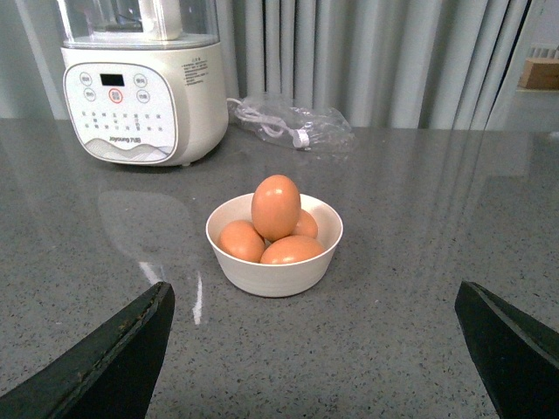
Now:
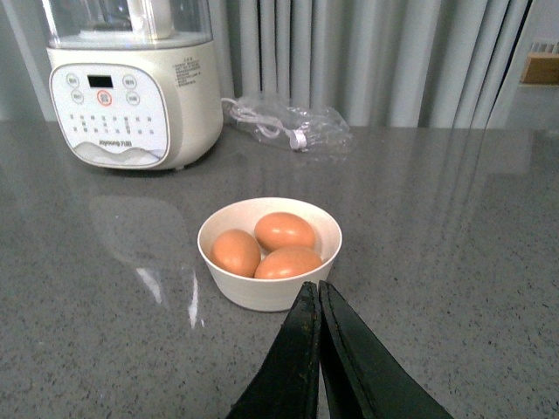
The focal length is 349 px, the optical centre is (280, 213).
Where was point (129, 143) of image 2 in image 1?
[139, 140]
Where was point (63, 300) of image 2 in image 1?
[77, 285]
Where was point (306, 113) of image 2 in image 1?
[309, 113]
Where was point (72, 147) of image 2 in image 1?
[84, 143]
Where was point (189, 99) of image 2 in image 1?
[197, 98]
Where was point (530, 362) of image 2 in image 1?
hidden
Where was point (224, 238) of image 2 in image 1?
[231, 228]
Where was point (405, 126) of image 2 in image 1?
[406, 127]
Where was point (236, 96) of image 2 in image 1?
[240, 96]
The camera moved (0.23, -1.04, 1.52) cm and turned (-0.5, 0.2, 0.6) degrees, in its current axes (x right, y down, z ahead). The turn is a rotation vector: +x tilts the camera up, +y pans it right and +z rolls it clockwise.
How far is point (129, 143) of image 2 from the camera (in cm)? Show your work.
Same point in image 1: (139, 140)
Lens distortion: small
Corrected for the turn = (139, 140) rotated by (0.5, -0.2, -0.6) degrees = (137, 138)
Shift in x = 137 - 129 = 8 px, too small to triangulate
Estimated depth ≈ 44.9 cm
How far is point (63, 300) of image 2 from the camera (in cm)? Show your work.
Same point in image 1: (77, 285)
Lens distortion: small
Corrected for the turn = (77, 285) rotated by (0.5, -0.2, -0.6) degrees = (76, 284)
Shift in y = 284 - 300 = -16 px
Pixels from centre = 284 - 213 = 71 px
Depth = (focal length * move down - pixels from centre * move ahead) / shift = (349 * (-1.04) - 71 * 1.52) / (-16) = (-362.96 - 107.92) / (-16) = -470.88 / (-16) = 29.4 cm
